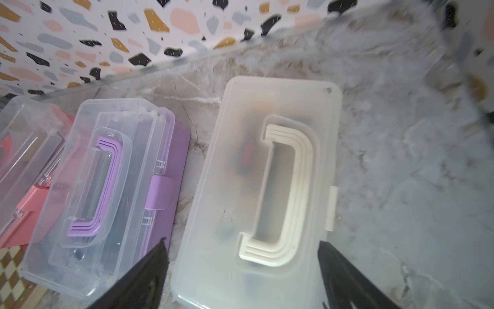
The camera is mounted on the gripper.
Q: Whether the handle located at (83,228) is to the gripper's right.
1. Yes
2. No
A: 2.
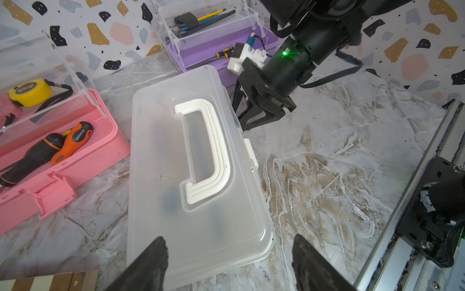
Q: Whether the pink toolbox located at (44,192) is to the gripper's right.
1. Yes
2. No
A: 2.
